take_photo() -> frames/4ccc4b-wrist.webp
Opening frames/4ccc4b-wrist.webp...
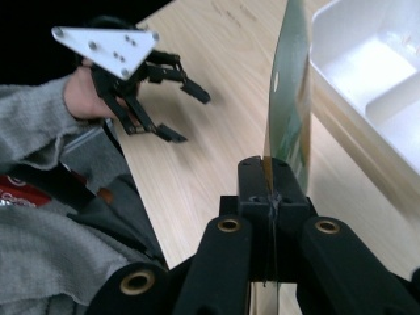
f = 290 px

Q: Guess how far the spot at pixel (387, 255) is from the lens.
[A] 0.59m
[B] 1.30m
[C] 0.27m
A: [C]
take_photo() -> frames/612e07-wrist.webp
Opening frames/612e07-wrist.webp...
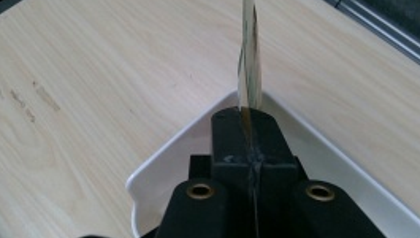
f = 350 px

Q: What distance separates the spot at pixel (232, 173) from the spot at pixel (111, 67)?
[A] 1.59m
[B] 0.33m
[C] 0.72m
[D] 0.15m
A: [B]
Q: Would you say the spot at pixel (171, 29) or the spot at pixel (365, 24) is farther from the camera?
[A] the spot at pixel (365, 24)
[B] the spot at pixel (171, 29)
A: [A]
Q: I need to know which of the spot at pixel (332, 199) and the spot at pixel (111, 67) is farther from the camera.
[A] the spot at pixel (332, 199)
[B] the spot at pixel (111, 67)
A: [B]
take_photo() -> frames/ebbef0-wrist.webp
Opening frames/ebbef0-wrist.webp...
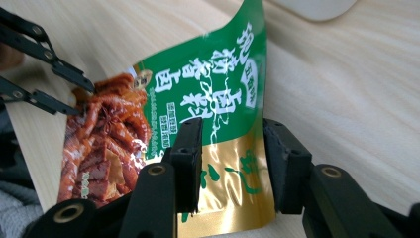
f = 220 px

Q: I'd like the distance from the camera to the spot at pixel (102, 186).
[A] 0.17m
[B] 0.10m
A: [A]
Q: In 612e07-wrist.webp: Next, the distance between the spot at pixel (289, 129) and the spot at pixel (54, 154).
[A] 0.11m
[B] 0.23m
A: [B]
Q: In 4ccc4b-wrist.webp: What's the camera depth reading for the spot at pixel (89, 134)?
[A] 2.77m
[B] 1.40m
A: [B]
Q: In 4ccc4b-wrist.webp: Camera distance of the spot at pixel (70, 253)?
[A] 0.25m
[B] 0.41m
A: [B]
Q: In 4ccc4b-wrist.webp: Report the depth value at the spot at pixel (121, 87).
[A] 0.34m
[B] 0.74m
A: [A]
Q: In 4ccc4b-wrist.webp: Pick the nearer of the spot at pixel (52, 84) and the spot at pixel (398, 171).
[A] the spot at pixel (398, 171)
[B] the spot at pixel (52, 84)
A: [A]
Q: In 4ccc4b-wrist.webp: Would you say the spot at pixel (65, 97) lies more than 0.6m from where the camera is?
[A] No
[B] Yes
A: [A]
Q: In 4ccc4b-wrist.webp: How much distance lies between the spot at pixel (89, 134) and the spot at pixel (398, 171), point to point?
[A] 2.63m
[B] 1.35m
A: [B]
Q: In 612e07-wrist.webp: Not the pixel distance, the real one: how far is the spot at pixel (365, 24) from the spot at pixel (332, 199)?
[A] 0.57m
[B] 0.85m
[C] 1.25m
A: [C]
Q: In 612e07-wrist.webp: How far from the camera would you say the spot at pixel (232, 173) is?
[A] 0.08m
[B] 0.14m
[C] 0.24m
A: [A]
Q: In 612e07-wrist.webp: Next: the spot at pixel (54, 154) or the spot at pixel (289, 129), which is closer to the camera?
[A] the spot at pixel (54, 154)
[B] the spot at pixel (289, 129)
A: [B]
